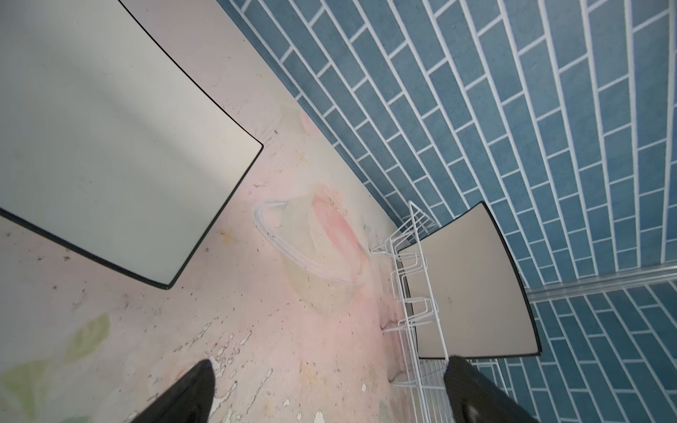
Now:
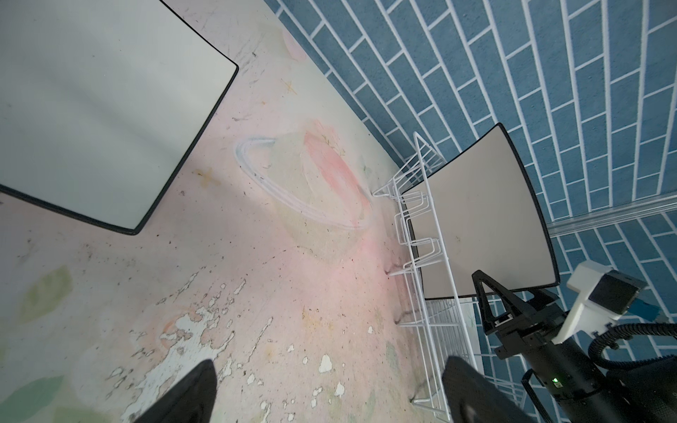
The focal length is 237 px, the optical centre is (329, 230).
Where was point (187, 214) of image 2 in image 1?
[208, 269]
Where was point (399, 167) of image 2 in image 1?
[396, 226]
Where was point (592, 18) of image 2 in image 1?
[556, 121]
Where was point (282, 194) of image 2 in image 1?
[289, 250]
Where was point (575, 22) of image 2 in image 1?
[543, 123]
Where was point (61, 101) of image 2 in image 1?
[127, 176]
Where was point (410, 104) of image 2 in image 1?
[406, 173]
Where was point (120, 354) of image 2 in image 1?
[138, 398]
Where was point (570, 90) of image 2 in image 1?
[545, 173]
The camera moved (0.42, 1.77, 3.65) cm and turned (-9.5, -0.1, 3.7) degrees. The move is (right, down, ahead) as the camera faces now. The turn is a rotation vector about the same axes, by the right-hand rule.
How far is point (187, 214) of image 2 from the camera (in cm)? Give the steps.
Same point in image 1: (208, 269)
Lens distortion: small
With the camera's turn undone = (208, 269) rotated by (9.5, 0.1, -3.7) degrees = (212, 237)
Disparity in x = 212 - 187 = 25 px
Pixels from centre = 212 - 329 = -117 px
Depth = (focal length · move right - pixels from centre · move ahead) / disparity = (237 · 0.42 - (-117) · 3.65) / 25 = (99.54 - (-427.05)) / 25 = 526.59 / 25 = 21.1 cm
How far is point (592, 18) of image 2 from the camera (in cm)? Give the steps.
Same point in image 1: (556, 121)
Lens distortion: small, but non-square pixels can throw off triangulation
Depth ≈ 36.7 cm
